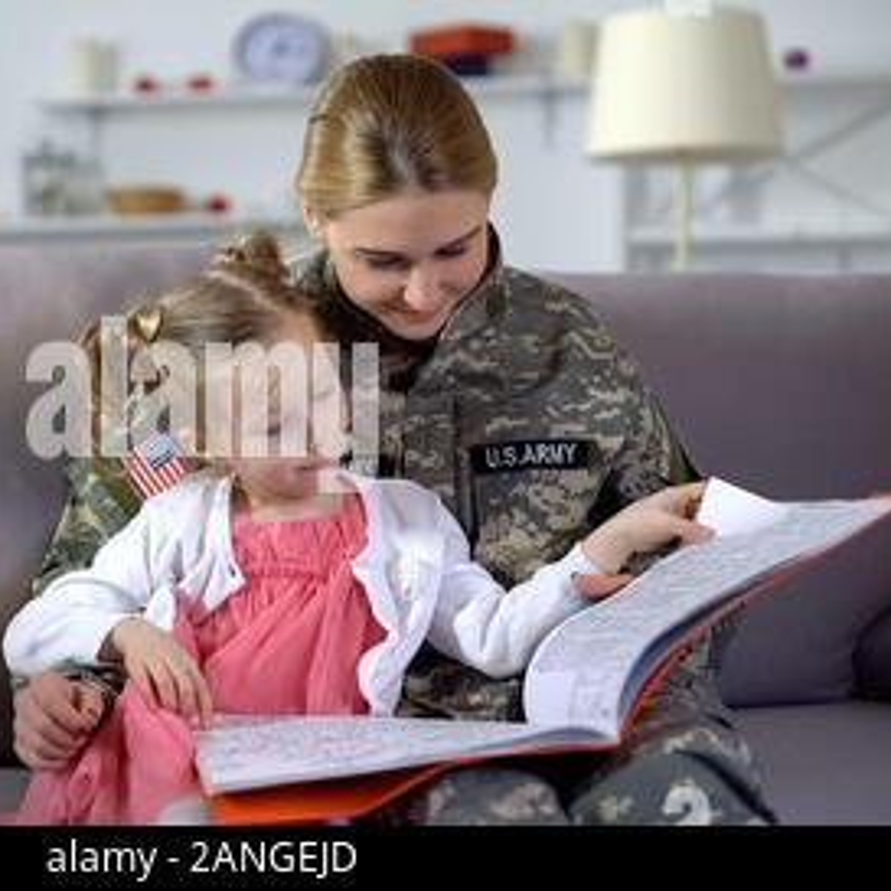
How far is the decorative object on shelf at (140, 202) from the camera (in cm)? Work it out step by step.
Endpoints: (105, 200), (187, 200)
Physical size ≈ 19.4 cm
Size in the image = 187 − 105 = 82 px
Focal length ≈ 1860 px
Distance = focal length × physical size / size in the image = 1860 × 19.4 / 82 = 440.0 cm
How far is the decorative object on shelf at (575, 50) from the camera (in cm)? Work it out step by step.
Endpoints: (580, 18), (573, 81)
Physical size ≈ 14.8 cm
Size in the image = √((580 − 573)² + (81 − 18)²) = 63 px
Distance = focal length × physical size / size in the image = 1860 × 14.8 / 63 = 437.0 cm
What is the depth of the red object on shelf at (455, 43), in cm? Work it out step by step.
Endpoints: (407, 43), (516, 38)
Physical size ≈ 25.3 cm
Size in the image = √((516 − 407)² + (43 − 38)²) = 109 px
Distance = focal length × physical size / size in the image = 1860 × 25.3 / 109 = 431.7 cm
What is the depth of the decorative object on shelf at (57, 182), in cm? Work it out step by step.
Endpoints: (20, 178), (101, 178)
Physical size ≈ 19.5 cm
Size in the image = 101 − 20 = 81 px
Distance = focal length × physical size / size in the image = 1860 × 19.5 / 81 = 447.8 cm
